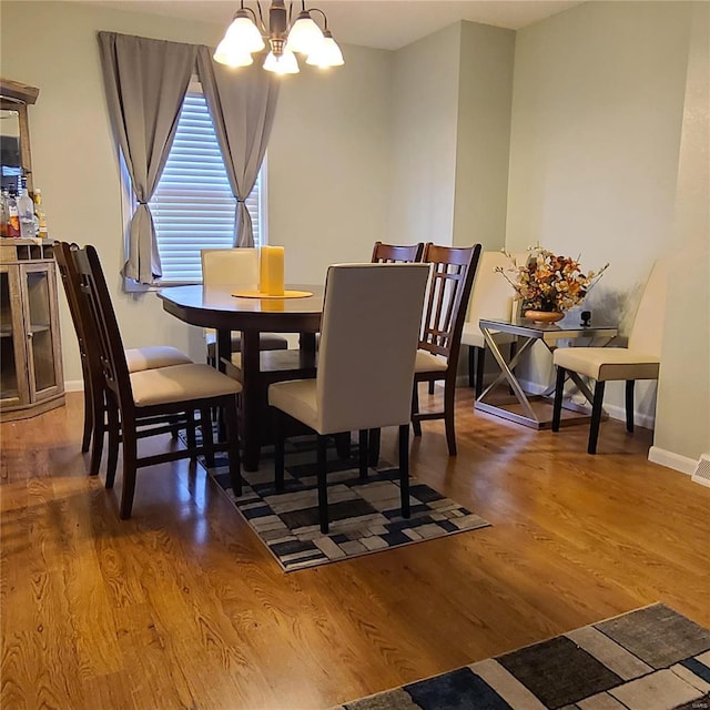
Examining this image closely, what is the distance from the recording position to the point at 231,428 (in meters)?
2.74

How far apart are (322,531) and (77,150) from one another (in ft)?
10.7

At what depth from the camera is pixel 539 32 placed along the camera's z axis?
4.53 metres

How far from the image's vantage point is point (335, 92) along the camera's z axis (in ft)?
16.7

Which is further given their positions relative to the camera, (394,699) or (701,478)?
(701,478)

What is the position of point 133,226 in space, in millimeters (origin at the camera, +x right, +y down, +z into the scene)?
(-1492, -864, 4535)

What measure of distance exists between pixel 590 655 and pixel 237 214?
384 cm

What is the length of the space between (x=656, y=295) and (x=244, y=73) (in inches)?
121

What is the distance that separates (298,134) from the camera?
198 inches

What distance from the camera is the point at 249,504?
2.67 metres

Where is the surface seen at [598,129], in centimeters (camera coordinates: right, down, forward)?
(150, -139, 414)

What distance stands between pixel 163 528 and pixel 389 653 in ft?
3.51

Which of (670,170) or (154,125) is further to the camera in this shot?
(154,125)

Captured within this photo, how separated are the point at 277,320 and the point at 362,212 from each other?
2.95m

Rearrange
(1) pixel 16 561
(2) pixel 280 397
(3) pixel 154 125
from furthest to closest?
(3) pixel 154 125
(2) pixel 280 397
(1) pixel 16 561

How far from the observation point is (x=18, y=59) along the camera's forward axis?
13.7 feet

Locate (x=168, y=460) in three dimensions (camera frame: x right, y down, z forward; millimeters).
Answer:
(-726, 411, 2611)

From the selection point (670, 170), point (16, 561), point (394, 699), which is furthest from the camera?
point (670, 170)

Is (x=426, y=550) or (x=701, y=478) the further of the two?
(x=701, y=478)

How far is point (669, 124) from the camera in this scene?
3.71 metres

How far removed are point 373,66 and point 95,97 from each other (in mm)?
2068

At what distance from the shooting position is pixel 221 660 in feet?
5.66

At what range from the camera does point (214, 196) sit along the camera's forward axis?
16.0 ft
